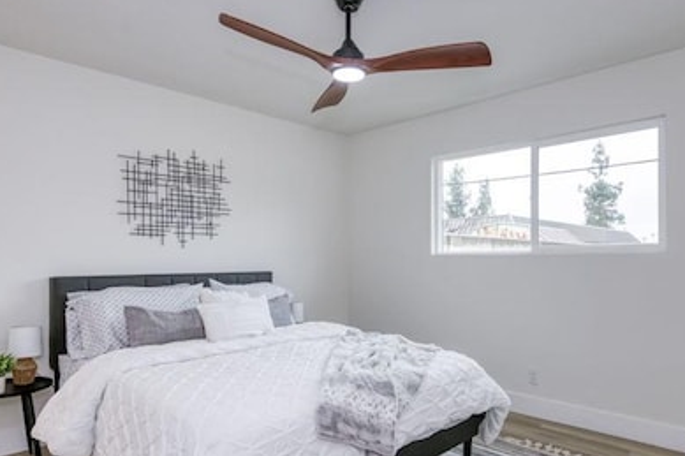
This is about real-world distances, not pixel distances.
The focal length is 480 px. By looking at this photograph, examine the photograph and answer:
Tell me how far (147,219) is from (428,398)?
108 inches

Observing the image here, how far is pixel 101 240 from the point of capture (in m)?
3.79

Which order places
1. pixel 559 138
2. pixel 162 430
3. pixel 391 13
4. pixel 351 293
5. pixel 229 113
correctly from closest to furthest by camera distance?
pixel 162 430 → pixel 391 13 → pixel 559 138 → pixel 229 113 → pixel 351 293

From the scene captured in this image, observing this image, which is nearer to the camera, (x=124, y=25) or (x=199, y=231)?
(x=124, y=25)

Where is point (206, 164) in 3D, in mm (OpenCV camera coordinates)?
(-1176, -537, 4428)

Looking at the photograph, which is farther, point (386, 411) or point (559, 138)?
point (559, 138)

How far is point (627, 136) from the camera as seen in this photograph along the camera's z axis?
3.52 metres

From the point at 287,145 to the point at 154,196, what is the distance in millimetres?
1512

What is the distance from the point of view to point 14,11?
3010 mm

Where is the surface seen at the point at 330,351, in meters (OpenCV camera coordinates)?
(-0.07, 0.76, 2.91)

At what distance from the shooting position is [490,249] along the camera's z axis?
169 inches

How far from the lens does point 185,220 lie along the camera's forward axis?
14.0 feet

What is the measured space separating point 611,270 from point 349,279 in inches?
111

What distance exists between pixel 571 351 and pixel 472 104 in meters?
2.29

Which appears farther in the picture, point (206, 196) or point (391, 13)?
point (206, 196)

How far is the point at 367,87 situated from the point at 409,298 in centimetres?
206

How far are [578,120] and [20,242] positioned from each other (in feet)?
13.5

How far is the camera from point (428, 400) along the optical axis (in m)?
2.41

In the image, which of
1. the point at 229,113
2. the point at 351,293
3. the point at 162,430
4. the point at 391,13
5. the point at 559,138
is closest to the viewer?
the point at 162,430

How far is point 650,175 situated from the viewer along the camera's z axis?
3.37m

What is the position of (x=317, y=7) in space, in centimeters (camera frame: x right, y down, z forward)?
(-12, -121, 282)

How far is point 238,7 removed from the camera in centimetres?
286

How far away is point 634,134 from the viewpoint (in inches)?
137
